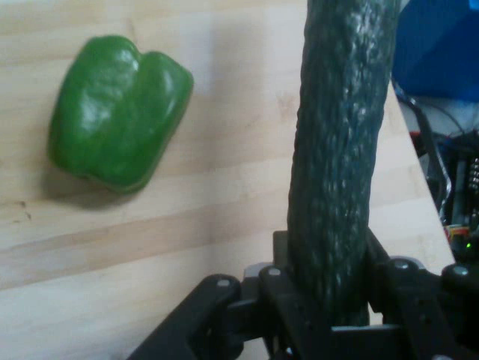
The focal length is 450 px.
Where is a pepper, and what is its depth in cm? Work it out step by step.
Position in the image: (122, 103)
Opposite edges: (90, 178), (141, 54)
Size in pixels = √((141 - 90)² + (178 - 54)²) = 134 px
Real size ≈ 7.7 cm
Depth = focal length · real size / size in pixels = 450 · 7.7 / 134 = 25.9 cm
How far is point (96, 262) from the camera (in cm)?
27.8
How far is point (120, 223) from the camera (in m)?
0.286
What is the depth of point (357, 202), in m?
0.151
